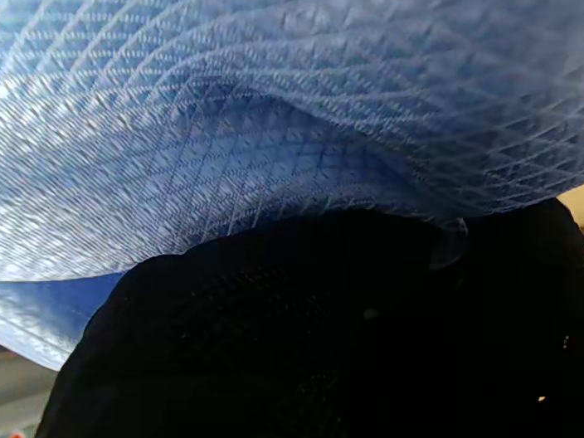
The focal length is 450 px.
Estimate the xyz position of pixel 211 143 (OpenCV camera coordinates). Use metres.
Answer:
(-0.015, -0.014, 0.086)

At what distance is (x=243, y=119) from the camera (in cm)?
8.5

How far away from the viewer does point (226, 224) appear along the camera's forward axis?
0.092 metres

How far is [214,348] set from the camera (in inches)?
2.73

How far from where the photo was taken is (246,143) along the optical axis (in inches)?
3.38

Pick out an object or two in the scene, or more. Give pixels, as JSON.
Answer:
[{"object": "black glove", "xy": [367, 365]}, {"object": "blue cloth", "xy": [284, 83]}]

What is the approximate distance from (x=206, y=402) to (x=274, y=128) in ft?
0.156

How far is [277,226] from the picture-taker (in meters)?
0.090

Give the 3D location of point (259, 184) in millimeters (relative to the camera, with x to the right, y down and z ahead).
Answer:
(-6, -7, 88)

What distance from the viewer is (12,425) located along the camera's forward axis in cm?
24.3

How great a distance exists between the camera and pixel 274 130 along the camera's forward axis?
0.085 meters

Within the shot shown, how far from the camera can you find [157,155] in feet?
0.288
